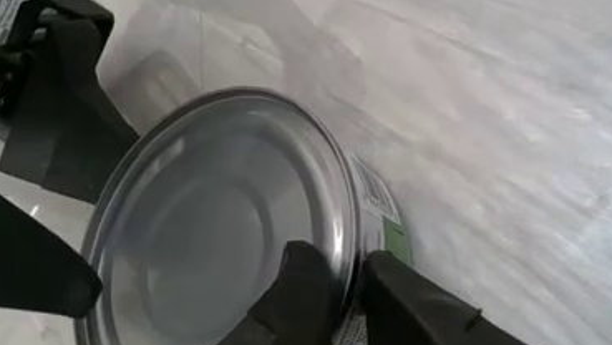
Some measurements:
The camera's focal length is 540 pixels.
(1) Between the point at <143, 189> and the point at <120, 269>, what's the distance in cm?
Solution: about 2.1 centimeters
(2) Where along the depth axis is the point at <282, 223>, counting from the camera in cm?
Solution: about 11.6 centimeters
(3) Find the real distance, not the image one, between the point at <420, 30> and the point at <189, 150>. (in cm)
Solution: about 6.6 centimeters
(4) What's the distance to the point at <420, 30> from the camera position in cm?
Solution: about 13.8 centimeters
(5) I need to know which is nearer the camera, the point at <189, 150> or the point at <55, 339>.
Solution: the point at <189, 150>
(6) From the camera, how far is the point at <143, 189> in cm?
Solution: about 13.9 centimeters
